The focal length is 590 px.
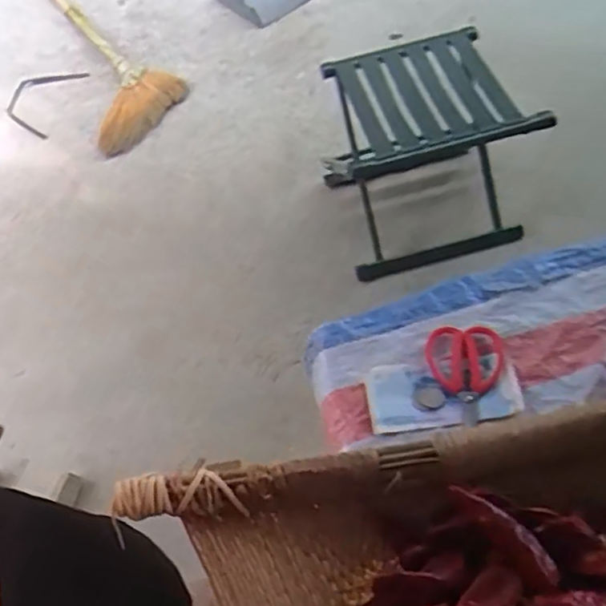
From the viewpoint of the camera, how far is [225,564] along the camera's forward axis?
48.5 cm

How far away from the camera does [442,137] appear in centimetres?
115.3

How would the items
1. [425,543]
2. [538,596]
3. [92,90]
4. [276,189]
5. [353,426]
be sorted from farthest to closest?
[92,90], [276,189], [353,426], [425,543], [538,596]

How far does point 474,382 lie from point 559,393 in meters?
0.084

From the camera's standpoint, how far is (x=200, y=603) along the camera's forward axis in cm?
92.3

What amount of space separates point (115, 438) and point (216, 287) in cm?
40.2

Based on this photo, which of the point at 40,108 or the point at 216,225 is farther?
the point at 40,108

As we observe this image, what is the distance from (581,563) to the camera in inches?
17.65

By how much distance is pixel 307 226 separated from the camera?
1.392 meters

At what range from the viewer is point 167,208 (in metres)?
1.539

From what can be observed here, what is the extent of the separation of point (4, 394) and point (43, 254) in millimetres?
387

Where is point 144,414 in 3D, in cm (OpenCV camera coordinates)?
(-31.9, 22.4, 118.4)

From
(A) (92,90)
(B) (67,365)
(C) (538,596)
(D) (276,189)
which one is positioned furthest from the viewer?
(A) (92,90)

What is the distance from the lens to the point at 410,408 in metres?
0.604

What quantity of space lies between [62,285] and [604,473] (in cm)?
125.7

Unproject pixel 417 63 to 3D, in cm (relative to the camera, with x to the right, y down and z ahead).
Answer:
(23.1, -48.3, 118.5)

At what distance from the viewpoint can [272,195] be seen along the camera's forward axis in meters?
1.456

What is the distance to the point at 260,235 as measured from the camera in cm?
141.3

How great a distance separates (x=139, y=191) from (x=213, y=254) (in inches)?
13.46

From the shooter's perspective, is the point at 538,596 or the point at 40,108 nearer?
the point at 538,596

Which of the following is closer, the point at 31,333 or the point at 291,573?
the point at 291,573

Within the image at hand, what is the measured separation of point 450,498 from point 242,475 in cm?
17.2

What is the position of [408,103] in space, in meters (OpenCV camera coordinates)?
(0.202, -0.383, 1.128)
